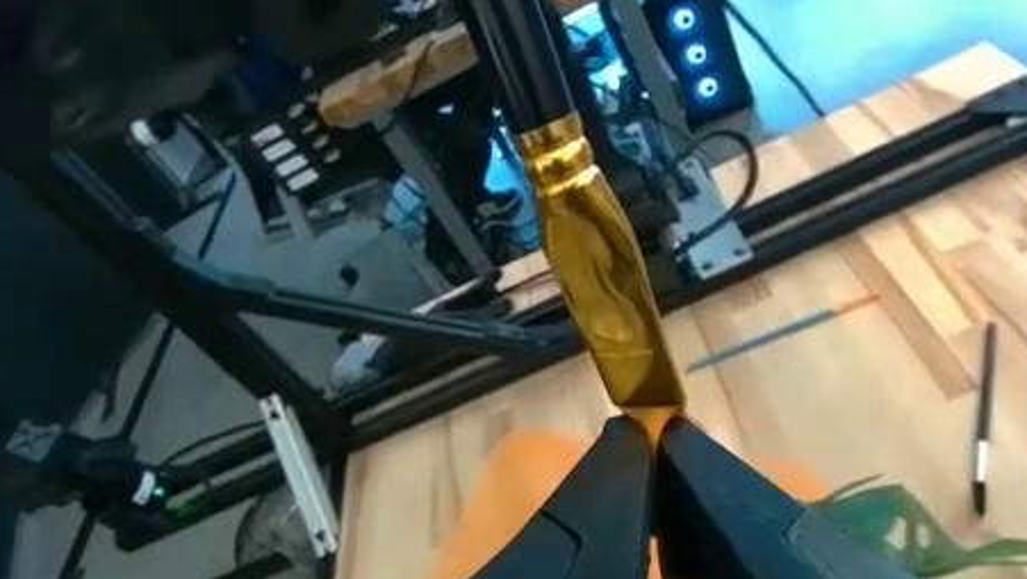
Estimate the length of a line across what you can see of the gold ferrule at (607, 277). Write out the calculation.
Real size: about 1.2 cm
Edges: (563, 296), (642, 262)
Size in pixels = sqrt((642 - 563)^2 + (296 - 262)^2) = 86 px
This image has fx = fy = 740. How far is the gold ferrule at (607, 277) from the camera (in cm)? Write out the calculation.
Depth = focal length * real size / size in pixels = 740 * 1.2 / 86 = 10.3 cm
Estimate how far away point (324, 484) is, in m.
0.732
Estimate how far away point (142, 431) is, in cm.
269.2
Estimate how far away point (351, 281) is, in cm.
237.1
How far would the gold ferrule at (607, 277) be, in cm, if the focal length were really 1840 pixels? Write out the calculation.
Depth = focal length * real size / size in pixels = 1840 * 1.2 / 86 = 25.7 cm
